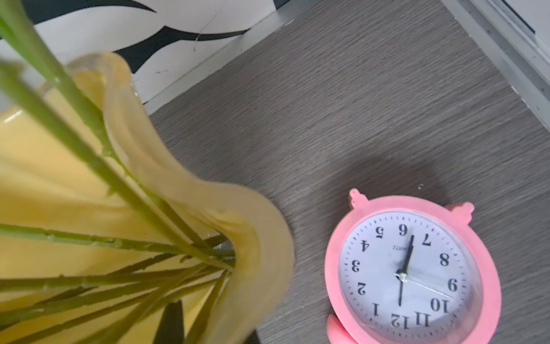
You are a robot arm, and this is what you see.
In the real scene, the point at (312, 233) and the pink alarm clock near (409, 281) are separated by 79 mm, point to point.
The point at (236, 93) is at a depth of 328 mm.
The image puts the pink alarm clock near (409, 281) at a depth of 251 mm.
